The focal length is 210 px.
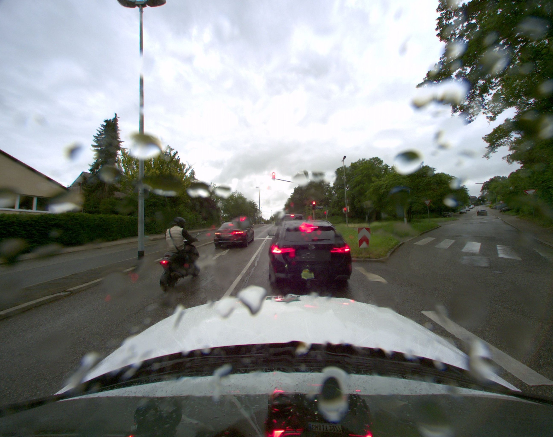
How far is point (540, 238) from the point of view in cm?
1031

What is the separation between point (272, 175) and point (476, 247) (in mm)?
14887

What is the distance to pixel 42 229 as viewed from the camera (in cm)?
1236

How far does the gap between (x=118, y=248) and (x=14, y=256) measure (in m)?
4.30

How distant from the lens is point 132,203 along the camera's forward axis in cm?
2190

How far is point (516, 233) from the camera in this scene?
519 inches

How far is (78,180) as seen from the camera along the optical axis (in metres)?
34.2

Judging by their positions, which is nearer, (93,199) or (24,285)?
(24,285)

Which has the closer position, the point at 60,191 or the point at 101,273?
the point at 101,273

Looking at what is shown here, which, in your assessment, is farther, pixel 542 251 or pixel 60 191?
pixel 60 191

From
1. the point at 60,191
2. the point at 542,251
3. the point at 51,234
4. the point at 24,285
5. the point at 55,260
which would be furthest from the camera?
the point at 60,191

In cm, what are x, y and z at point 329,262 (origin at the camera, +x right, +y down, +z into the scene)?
(100, 90, 421)

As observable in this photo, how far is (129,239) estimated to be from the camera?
1974 centimetres

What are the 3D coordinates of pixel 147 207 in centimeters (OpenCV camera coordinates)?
(-1489, -109, 2321)

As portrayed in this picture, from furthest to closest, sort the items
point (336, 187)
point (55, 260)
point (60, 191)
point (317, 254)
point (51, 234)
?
point (336, 187) → point (60, 191) → point (51, 234) → point (55, 260) → point (317, 254)

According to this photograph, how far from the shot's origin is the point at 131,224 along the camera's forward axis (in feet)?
66.2

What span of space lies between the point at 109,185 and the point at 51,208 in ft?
19.1

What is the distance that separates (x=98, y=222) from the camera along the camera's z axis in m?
16.3

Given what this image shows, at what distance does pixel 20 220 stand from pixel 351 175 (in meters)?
49.0

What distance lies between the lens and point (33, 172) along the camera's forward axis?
19.0m

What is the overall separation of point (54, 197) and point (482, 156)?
44.4 m

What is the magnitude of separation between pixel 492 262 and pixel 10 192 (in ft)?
104

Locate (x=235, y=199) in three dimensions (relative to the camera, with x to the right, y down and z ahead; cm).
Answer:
(-1586, -628, 7258)
